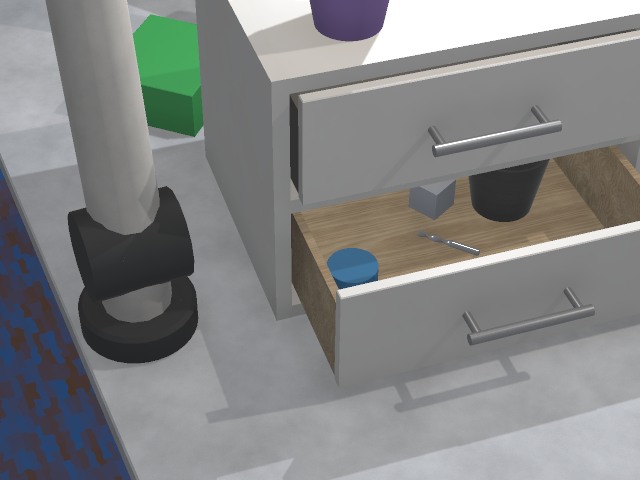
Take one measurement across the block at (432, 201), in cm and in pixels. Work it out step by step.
Real size ≈ 4.7 cm
Opposite edges: (409, 206), (453, 197)
Size in pixels = √((453 - 409)² + (206 - 197)²) = 45 px
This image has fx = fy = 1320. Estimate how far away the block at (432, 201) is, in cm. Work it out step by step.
Distance = focal length × real size / size in pixels = 1320 × 4.7 / 45 = 137.9 cm
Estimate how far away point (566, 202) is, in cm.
140.1
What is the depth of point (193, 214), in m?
1.412
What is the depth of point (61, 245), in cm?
137.4
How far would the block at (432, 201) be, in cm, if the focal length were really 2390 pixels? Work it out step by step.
Distance = focal length × real size / size in pixels = 2390 × 4.7 / 45 = 249.6 cm
